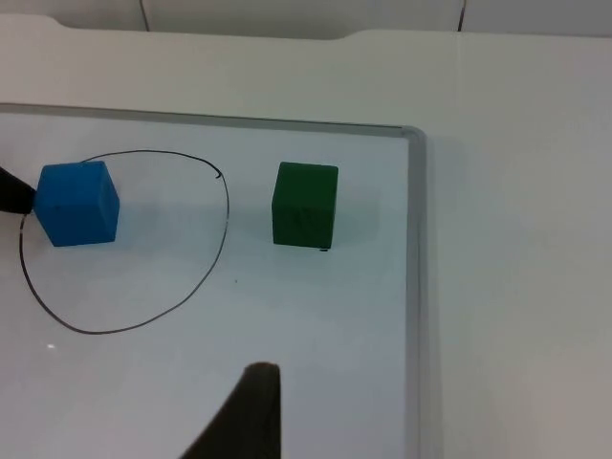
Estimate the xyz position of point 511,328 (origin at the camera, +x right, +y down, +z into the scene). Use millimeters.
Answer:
(154, 62, 437)

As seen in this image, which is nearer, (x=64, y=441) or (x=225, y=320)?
(x=64, y=441)

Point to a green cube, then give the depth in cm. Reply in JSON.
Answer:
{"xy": [304, 203], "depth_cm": 45.0}

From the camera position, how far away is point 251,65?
0.672 meters

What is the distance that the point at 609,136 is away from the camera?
1.902 ft

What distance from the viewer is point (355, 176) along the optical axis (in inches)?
21.38

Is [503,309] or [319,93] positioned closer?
[503,309]

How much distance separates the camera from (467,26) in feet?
2.358

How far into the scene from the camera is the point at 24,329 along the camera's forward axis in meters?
0.439

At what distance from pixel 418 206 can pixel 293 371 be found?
0.197 metres

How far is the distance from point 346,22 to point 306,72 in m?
0.121

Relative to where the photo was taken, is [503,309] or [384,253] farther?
[384,253]

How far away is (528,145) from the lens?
0.572 meters

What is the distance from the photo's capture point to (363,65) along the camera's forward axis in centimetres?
66.9

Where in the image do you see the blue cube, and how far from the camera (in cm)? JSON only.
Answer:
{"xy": [79, 203], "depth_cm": 45.4}

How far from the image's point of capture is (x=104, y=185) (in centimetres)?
47.7

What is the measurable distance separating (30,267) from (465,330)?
348 millimetres

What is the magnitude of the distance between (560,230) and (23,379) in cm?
43.7

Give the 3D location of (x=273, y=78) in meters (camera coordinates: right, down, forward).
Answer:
(-0.035, -0.187, 0.653)
